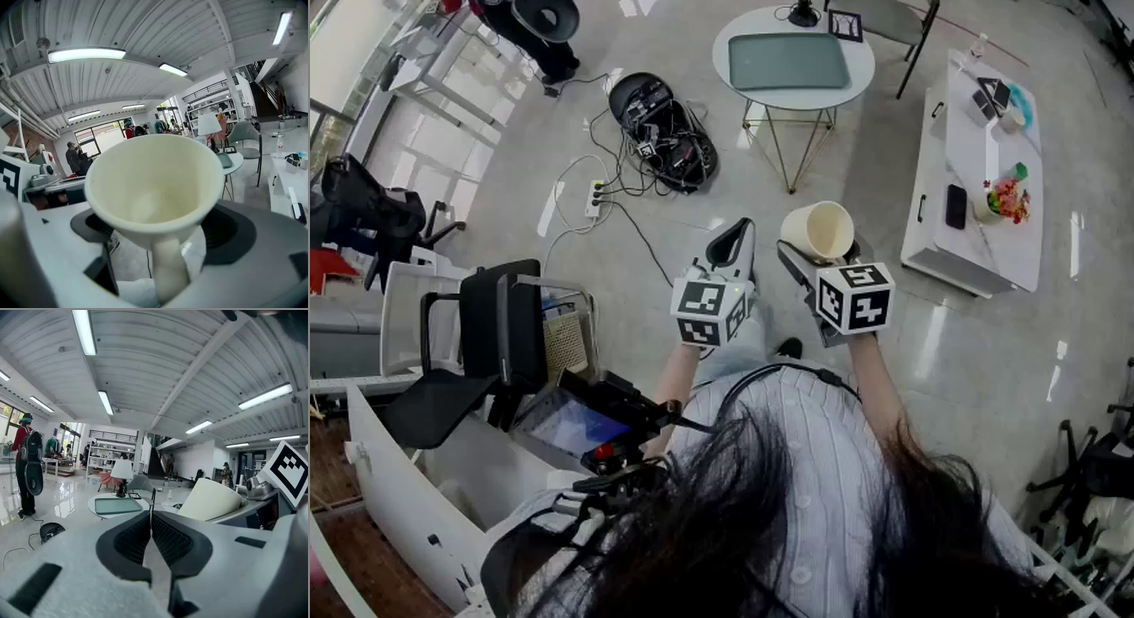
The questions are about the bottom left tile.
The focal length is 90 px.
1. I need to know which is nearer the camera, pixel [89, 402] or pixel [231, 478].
Comparing pixel [89, 402] and pixel [231, 478], the smaller distance from the camera belongs to pixel [89, 402].
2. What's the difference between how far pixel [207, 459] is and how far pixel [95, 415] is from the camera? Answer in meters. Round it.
The additional distance from the camera to pixel [207, 459], beyond pixel [95, 415], is 1.3 m.
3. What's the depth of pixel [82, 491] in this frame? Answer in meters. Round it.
The estimated depth of pixel [82, 491] from the camera is 2.2 m.
